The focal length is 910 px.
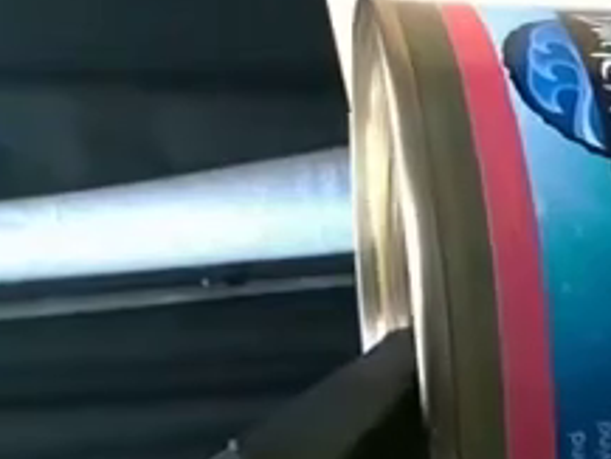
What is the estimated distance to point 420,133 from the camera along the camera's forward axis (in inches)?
3.44

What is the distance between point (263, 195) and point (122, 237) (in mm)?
164

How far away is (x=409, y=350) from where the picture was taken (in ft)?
0.32

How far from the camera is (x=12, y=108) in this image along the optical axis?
1160 millimetres

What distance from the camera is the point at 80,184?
1.13 meters

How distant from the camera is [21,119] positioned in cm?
115.7

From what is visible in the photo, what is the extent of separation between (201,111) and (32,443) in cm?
42.9

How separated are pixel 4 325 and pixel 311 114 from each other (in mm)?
434

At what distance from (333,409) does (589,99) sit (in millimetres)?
39

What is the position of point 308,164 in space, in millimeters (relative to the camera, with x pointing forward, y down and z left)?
(1176, -81, -9)

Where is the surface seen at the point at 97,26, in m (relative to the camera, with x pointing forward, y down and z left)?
(1.241, -0.255, 0.249)

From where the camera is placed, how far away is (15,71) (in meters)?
1.19

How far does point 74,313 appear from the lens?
110.9 centimetres

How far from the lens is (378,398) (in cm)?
8.6

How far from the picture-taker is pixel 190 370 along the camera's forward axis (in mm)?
1108

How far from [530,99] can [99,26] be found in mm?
1209

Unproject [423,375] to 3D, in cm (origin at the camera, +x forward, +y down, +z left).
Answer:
(8.5, 1.4, -1.1)

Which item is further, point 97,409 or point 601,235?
point 97,409

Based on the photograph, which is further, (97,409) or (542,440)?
(97,409)

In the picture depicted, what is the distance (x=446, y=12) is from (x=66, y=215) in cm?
104.4
